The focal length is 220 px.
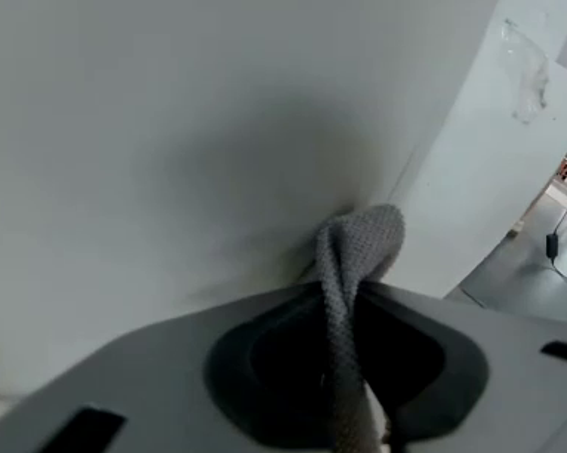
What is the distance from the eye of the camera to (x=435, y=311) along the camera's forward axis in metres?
0.069

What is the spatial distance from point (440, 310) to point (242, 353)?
2.68 inches

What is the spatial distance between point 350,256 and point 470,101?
0.397 ft

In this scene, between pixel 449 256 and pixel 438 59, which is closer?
pixel 438 59

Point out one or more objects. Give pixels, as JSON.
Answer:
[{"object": "locker door", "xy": [159, 19]}]

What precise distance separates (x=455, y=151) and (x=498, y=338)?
0.120m

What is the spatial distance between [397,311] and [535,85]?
14.4 cm

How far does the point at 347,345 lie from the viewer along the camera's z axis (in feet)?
0.324

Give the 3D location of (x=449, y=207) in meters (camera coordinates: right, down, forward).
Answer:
(0.118, -0.009, 0.132)

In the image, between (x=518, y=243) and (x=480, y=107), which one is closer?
(x=480, y=107)

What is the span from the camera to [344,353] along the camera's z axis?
0.326 feet

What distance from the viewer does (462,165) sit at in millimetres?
113

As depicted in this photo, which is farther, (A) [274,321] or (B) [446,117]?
(B) [446,117]

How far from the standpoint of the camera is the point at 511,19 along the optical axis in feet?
0.158

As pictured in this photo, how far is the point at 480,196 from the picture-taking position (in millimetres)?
112

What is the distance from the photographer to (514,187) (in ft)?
0.301

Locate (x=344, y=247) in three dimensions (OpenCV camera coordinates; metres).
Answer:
(0.027, 0.010, 0.100)

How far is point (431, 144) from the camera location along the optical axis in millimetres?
120
